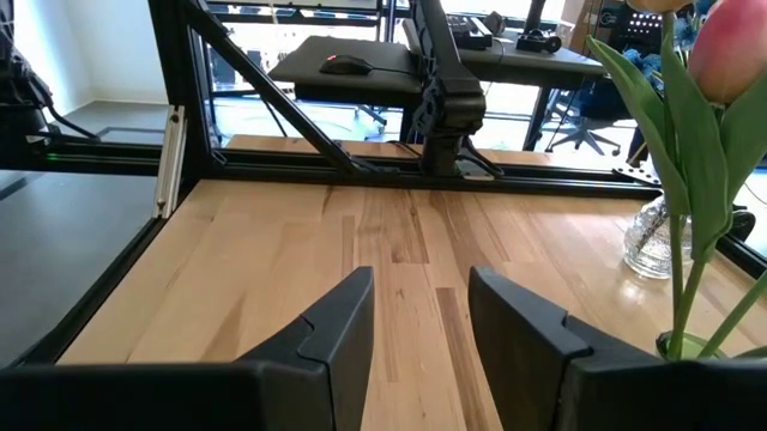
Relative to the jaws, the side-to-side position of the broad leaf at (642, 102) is 10 centimeters to the right.
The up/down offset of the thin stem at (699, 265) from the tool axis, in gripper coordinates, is 3 centimeters down.
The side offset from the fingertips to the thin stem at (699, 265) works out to 13 centimeters to the right.
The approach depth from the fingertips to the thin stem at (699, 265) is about 7 centimeters.
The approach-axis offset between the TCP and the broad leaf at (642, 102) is 8 centimeters.
